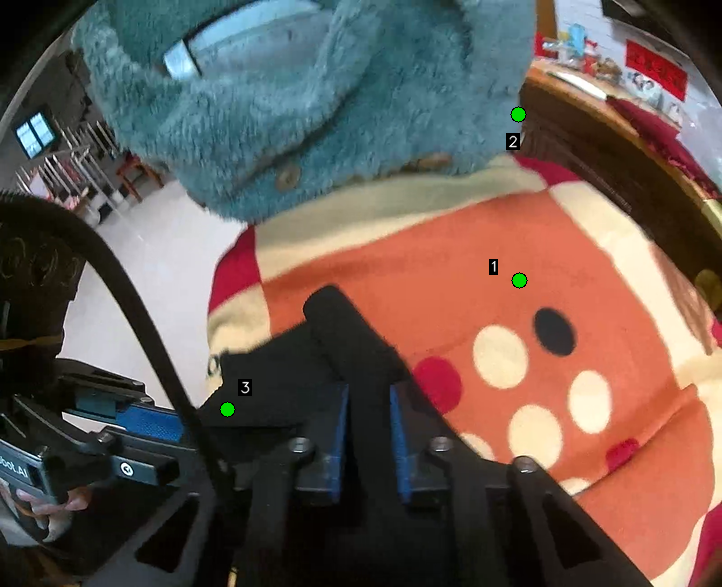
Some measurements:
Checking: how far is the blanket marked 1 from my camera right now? Around 15.6 cm
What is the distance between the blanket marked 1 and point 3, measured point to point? Around 19.4 cm
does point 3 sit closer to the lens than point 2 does Yes
